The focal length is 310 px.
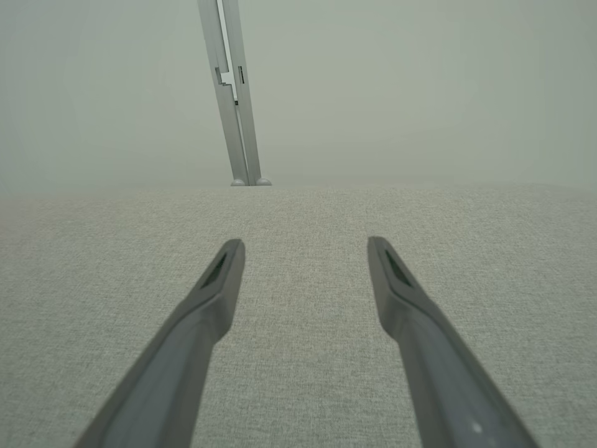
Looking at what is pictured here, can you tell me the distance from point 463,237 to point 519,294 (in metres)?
0.080

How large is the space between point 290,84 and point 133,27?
1.147 feet

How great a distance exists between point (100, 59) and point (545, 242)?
34.09 inches

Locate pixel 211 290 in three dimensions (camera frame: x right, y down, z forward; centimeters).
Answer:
(-2.4, 1.9, 8.5)

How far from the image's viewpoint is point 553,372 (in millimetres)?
195

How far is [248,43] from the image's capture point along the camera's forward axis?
0.636m

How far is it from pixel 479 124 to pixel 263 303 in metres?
0.682

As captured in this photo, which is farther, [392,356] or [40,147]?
[40,147]

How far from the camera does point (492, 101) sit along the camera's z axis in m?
0.663

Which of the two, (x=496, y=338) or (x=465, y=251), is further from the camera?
(x=465, y=251)

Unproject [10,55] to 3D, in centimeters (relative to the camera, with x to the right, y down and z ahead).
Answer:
(-66.1, -38.8, 66.5)

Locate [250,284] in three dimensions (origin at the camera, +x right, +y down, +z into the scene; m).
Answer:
(-0.042, 0.053, 0.270)

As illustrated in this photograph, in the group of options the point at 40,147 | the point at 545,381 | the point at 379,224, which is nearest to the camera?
the point at 545,381

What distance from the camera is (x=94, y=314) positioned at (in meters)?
0.250

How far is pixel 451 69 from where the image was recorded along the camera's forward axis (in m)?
0.636

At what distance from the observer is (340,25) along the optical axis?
1.996 feet

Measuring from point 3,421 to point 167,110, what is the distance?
677 mm

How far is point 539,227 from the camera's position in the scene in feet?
1.074

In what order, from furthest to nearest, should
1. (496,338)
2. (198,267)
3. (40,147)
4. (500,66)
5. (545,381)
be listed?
(40,147) → (500,66) → (198,267) → (496,338) → (545,381)

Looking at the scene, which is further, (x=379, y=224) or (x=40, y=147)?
(x=40, y=147)

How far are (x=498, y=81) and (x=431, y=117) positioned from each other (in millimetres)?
145

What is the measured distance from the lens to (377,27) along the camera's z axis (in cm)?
60.6

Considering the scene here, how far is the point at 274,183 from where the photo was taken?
2.653 feet
